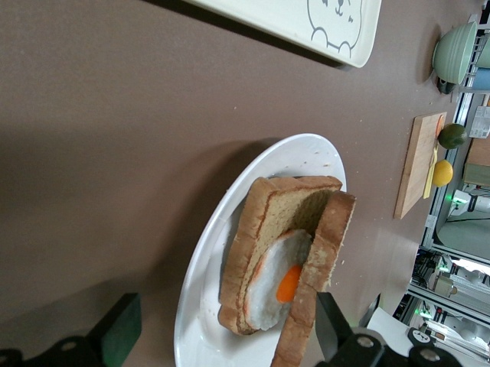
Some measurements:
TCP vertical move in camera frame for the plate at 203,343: down
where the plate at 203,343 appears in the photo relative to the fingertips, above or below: below
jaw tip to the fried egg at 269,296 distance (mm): 78
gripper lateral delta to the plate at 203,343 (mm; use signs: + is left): +21
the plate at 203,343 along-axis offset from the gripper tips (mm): 41
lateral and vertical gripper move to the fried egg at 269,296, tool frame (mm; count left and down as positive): [-28, +30]
